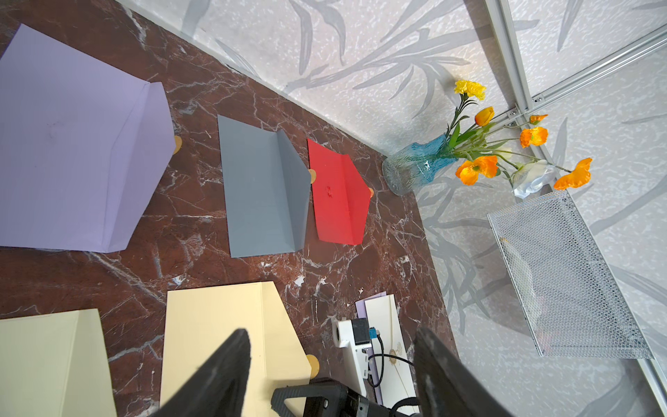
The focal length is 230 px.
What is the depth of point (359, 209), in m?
0.544
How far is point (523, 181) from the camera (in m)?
0.503
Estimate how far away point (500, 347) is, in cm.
69.9
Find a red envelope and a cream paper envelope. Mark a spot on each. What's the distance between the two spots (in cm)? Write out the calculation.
Red envelope: at (341, 193), depth ≈ 54.8 cm
Cream paper envelope: at (209, 311), depth ≈ 28.1 cm
Difference across the image ≈ 22.5 cm
Depth difference = 54.8 - 28.1 = 26.7 cm
Total distance = sqrt(difference across the image^2 + depth difference^2) = sqrt(22.5^2 + 26.7^2) = 34.9 cm
